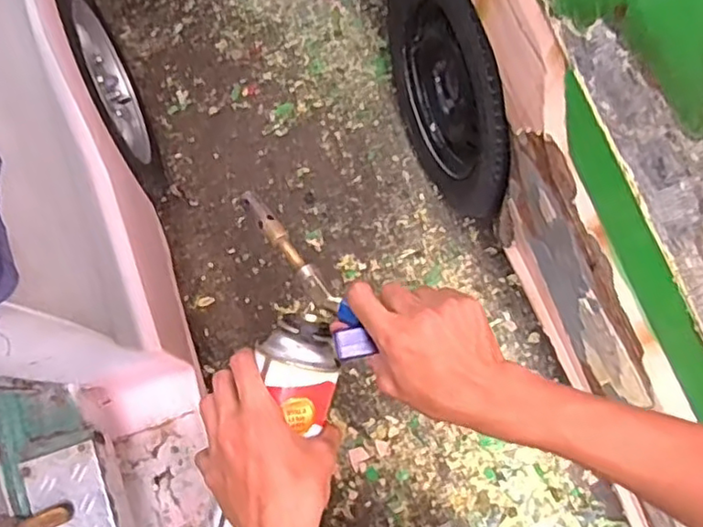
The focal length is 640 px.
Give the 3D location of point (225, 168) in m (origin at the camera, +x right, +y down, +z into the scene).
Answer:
(-0.308, -0.228, 1.596)

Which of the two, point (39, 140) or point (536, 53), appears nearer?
point (39, 140)

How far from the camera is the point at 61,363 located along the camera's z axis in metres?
0.741

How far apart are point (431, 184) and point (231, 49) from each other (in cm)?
63.3

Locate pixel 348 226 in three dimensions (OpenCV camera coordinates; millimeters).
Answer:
(-6, -86, 1556)

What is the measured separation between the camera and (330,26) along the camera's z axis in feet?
5.735

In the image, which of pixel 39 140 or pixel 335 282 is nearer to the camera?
pixel 39 140

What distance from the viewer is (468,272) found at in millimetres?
1508

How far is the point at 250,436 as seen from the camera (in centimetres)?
42.7

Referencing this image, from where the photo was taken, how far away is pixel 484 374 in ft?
1.436

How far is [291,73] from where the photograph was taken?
1.691 metres

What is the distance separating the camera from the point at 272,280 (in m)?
1.515

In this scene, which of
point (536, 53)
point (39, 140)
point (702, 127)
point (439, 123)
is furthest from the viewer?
point (439, 123)

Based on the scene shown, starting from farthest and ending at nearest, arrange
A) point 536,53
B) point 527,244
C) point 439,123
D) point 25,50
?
1. point 439,123
2. point 527,244
3. point 536,53
4. point 25,50

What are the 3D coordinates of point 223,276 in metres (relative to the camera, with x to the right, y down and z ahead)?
(-0.301, 0.034, 1.517)

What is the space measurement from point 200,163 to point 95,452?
0.880m

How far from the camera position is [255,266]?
152.6 centimetres

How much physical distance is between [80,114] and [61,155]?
0.149 m

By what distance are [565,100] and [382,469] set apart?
0.857 metres

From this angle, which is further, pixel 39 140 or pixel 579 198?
pixel 579 198

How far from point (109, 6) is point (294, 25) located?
1.604ft

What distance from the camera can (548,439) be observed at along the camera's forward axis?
42.4cm

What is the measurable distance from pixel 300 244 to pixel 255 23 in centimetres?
63.4
